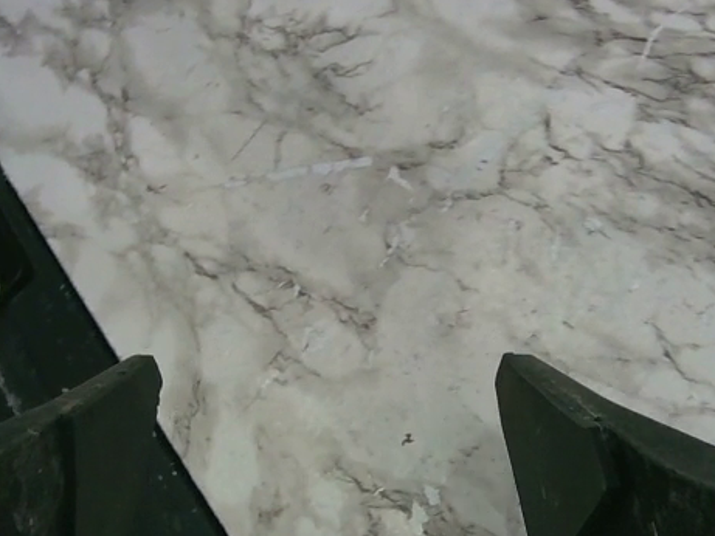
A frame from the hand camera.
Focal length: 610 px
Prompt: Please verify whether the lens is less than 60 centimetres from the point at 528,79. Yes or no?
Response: yes

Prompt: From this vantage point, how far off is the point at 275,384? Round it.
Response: 29 centimetres

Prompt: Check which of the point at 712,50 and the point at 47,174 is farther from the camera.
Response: the point at 47,174

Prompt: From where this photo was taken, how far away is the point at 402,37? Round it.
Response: 35 centimetres

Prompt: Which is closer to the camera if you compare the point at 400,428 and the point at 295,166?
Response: the point at 400,428

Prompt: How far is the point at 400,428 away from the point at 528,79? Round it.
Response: 18 centimetres

